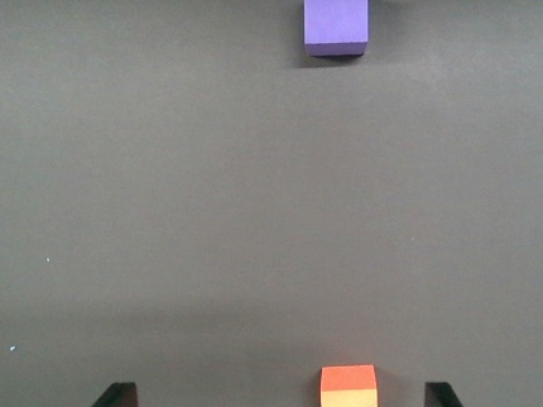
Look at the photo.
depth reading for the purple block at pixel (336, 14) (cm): 47.6
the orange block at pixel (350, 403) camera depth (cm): 51.4
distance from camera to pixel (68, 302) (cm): 60.3
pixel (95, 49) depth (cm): 57.0
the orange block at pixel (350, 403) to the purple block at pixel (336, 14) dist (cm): 40.1
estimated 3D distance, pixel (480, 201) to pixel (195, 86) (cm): 34.3
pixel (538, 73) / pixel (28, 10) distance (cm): 56.8
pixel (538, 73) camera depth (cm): 50.8
